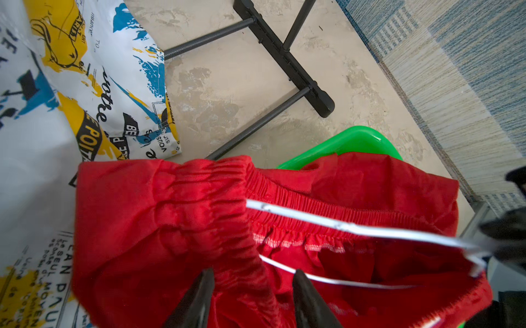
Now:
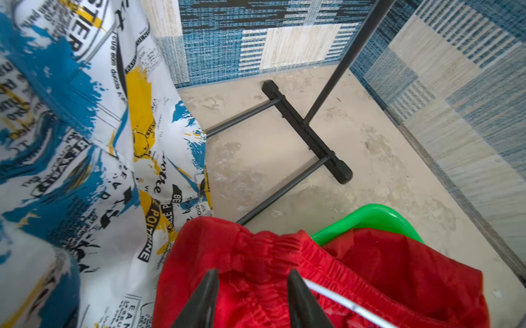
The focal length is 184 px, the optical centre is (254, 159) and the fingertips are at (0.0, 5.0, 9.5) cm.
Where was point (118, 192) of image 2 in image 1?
[5, 75]
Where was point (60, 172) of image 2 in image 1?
out of view
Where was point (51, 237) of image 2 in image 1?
out of view
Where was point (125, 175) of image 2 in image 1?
[13, 47]
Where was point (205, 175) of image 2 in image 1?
[166, 104]
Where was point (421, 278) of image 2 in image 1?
[400, 193]
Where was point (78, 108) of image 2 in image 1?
out of view
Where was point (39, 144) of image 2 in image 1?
out of view
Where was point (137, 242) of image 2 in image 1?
[64, 163]
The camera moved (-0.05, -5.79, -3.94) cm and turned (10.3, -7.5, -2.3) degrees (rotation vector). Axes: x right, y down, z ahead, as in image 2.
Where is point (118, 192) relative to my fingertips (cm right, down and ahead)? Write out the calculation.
Match in image 1: (5, 75)
Lens distortion: small
With the camera's turn undone = (5, 75) rotated by (-10.3, 7.5, 2.3) degrees = (77, 113)
Shift in y = 113 - 192 = -79 px
Pixels from centre = 113 - 159 = -46 px
Depth = (focal length * move down - pixels from centre * move ahead) / shift = (184 * (-5.79) - (-46) * (-3.94)) / (-79) = (-1065.36 - 181.24) / (-79) = -1246.6 / (-79) = 15.8 cm
Right of the camera = (x - centre x) * depth / focal length = (118 - 254) * 15.8 / 184 = -11.7 cm
Down from the camera = (y - centre y) * depth / focal length = (192 - 159) * 15.8 / 184 = 2.8 cm
Offset = (right, down, depth) - fingertips = (-11.7, 2.8, 15.8) - (0.0, 5.0, 9.5) = (-11.7, -2.2, 6.3) cm
Between the fingers? no
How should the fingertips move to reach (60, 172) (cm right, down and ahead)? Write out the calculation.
Match in image 1: out of view, so can't triangulate
Depth ~ 12.4 cm
Right of the camera = (x - centre x) * depth / focal length = (60 - 254) * 12.4 / 184 = -13.1 cm
Down from the camera = (y - centre y) * depth / focal length = (172 - 159) * 12.4 / 184 = 0.9 cm
Offset = (right, down, depth) - fingertips = (-13.1, 0.9, 12.4) - (0.0, 5.0, 9.5) = (-13.1, -4.1, 2.9) cm
Between the fingers? no
